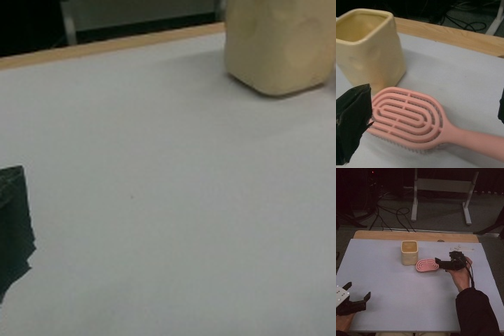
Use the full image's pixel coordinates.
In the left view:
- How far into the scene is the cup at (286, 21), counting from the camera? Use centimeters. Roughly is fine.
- About 28 centimeters.
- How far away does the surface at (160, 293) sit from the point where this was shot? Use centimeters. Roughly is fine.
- Around 18 centimeters.
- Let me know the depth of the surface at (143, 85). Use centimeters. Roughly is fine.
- 36 centimeters from the camera.
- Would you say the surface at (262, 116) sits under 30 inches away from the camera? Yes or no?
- Yes.
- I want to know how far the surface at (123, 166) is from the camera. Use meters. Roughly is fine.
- It's about 0.26 meters away.
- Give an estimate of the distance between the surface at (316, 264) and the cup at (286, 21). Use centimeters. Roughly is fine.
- Best guess: 19 centimeters.
